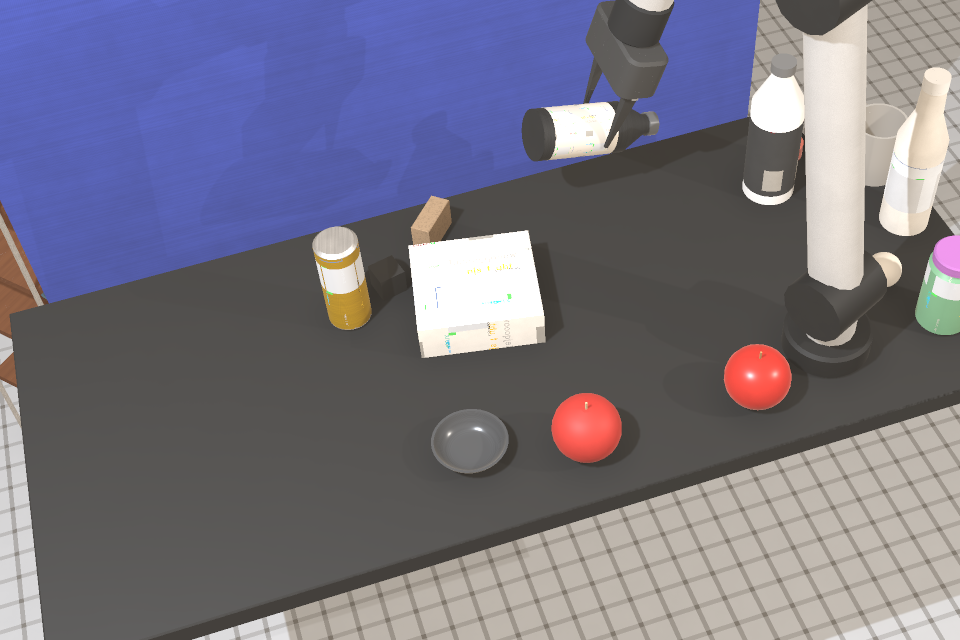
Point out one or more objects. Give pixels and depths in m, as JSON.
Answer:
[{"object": "can", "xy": [342, 277], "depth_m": 1.576}, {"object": "bowl", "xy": [469, 441], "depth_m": 1.528}]

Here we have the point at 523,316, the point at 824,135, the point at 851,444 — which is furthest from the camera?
the point at 851,444

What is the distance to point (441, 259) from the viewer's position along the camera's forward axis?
164.8cm

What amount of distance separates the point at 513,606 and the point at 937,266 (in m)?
1.123

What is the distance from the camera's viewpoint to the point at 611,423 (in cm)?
146.2

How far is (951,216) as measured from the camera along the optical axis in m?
2.910

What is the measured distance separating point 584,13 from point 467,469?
32.29 inches

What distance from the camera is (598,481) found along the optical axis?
1.486m

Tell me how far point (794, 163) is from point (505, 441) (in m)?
0.534

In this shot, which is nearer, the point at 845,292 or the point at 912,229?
the point at 845,292

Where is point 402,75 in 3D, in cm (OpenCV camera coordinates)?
(-11.4, -36.0, 198.8)

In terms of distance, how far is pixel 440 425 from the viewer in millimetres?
1524

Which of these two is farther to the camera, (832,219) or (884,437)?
(884,437)

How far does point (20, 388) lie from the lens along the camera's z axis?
1.628 m

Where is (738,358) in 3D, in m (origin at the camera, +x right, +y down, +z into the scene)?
(0.288, 0.043, 1.505)

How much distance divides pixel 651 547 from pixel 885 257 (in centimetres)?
96.8

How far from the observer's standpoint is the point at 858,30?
49.79 inches

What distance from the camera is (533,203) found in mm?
1773
